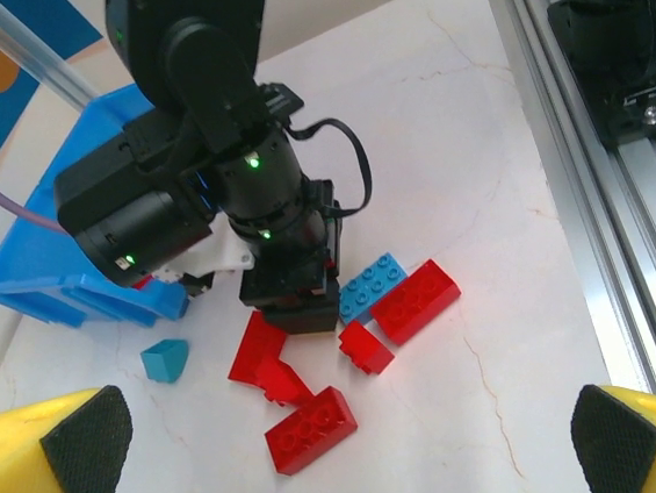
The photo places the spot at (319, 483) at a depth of 13.0 inches.
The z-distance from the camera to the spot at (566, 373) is 11.4 inches.
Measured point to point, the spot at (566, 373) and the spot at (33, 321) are 25.9 inches apart.
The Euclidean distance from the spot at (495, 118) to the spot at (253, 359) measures 12.3 inches.
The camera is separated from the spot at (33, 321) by 25.0 inches.
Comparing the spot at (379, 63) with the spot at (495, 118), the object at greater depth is the spot at (379, 63).
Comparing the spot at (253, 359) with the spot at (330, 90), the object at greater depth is the spot at (330, 90).
